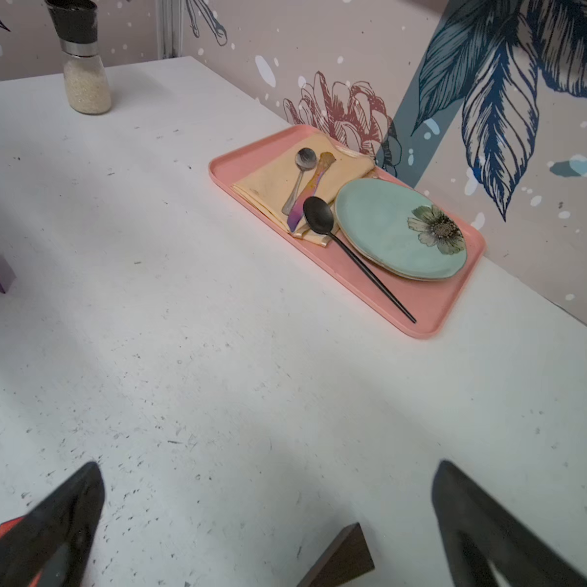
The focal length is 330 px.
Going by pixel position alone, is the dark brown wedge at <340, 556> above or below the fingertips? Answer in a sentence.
The dark brown wedge at <340, 556> appears below the fingertips in the image.
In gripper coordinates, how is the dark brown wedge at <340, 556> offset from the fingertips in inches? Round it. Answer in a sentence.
The three-part move needed to put the fingertips on the dark brown wedge at <340, 556> is 2 inches right, 6 inches down and 2 inches forward.
